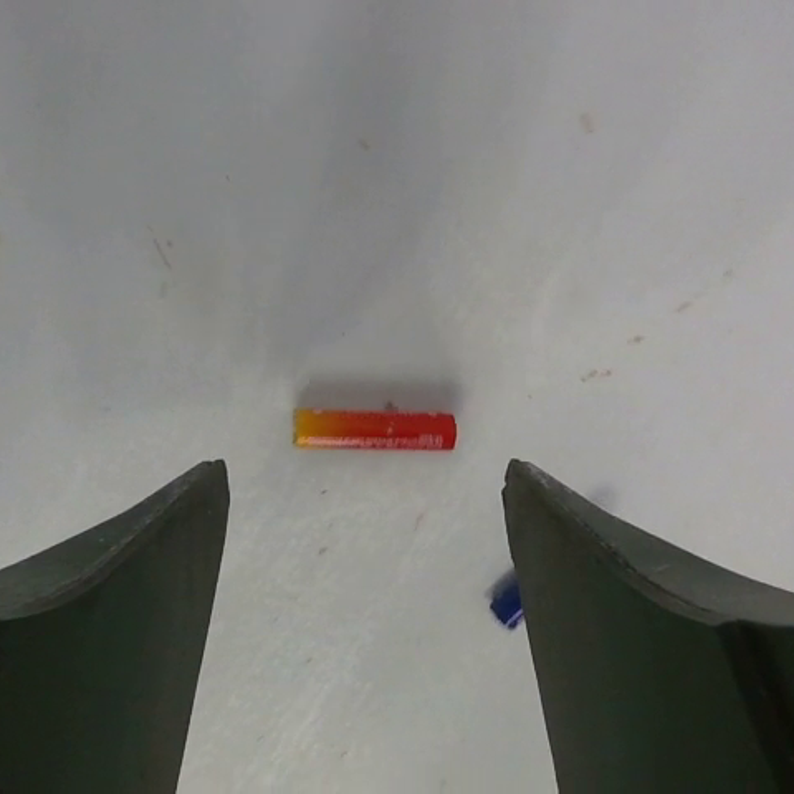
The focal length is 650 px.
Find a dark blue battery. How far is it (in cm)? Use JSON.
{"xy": [505, 599], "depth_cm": 19.9}
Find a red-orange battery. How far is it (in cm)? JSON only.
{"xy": [377, 430], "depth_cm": 17.0}
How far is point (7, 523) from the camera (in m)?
0.18
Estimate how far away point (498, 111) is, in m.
0.15
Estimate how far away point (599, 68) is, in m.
0.15
